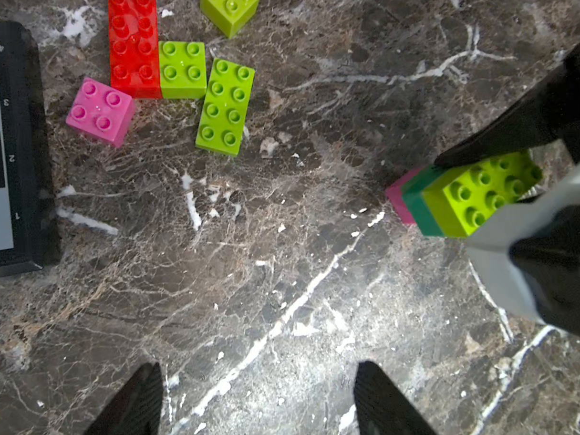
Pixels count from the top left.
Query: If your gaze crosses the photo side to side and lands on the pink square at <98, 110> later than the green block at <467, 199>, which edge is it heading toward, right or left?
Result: Left.
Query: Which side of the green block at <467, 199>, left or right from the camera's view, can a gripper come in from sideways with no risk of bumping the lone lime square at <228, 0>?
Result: Right.
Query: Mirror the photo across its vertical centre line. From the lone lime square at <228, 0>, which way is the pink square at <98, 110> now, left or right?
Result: Right.
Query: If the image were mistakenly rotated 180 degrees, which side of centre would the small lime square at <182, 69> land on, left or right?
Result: Right.
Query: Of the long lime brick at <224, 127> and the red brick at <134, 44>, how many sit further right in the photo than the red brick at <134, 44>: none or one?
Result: One.
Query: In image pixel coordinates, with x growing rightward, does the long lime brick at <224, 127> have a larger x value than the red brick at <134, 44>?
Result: Yes.
